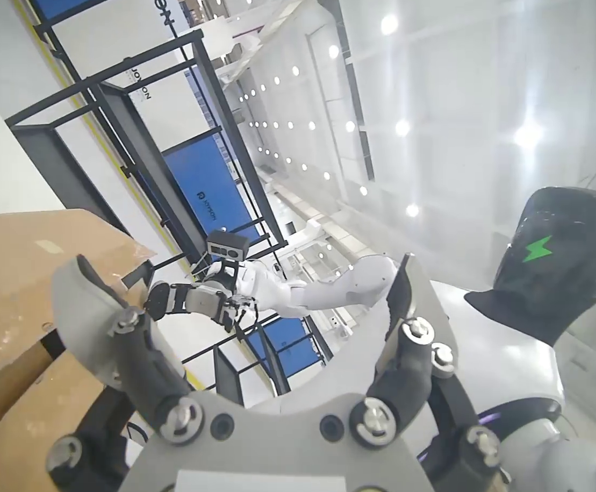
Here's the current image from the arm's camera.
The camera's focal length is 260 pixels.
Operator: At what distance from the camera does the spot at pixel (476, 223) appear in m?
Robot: 4.46
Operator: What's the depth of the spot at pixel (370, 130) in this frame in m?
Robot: 5.13
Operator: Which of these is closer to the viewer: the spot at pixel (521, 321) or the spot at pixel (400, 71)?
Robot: spot at pixel (521, 321)
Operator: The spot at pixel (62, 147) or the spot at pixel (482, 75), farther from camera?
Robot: spot at pixel (482, 75)
